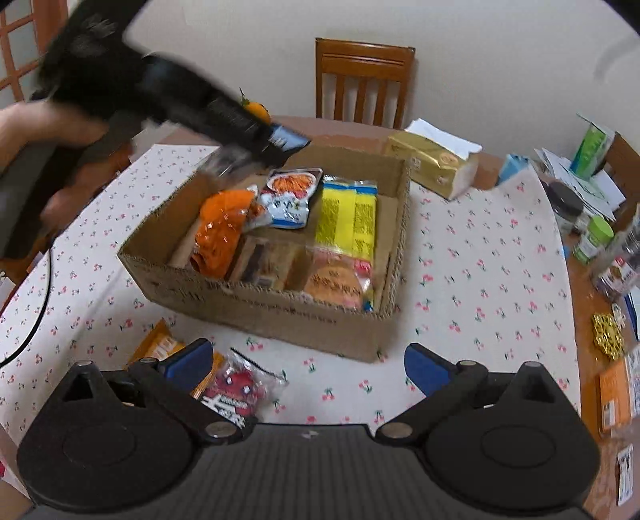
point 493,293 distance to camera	302 mm
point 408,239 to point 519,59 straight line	1093 mm
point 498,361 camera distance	248 mm
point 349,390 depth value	241 mm
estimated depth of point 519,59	698 mm
